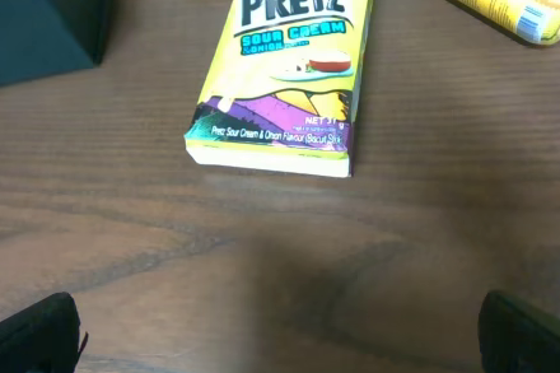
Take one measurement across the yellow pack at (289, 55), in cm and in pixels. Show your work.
Real span ≈ 7.3 cm
Endpoints: (218, 46), (361, 65)
Apparent span = √((361 - 218)² + (65 - 46)²) = 144 px
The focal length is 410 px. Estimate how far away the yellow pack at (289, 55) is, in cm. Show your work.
Depth = focal length × real span / apparent span = 410 × 7.3 / 144 = 20.8 cm
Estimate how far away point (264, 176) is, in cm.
20.6
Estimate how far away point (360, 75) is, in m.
0.21
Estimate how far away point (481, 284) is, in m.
0.17
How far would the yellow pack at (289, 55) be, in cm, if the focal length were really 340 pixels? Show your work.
Depth = focal length × real span / apparent span = 340 × 7.3 / 144 = 17.2 cm
